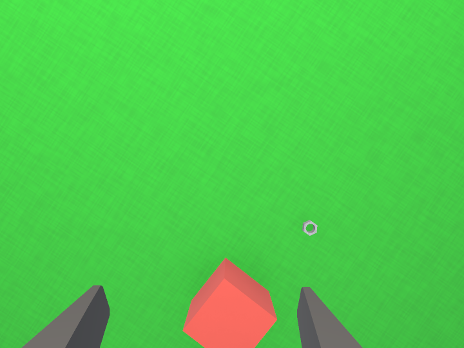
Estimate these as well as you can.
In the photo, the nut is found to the right of the gripper.
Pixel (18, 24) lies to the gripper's left.
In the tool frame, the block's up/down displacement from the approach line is 3 inches down.
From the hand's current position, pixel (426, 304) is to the right.
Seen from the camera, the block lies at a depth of 7 inches.
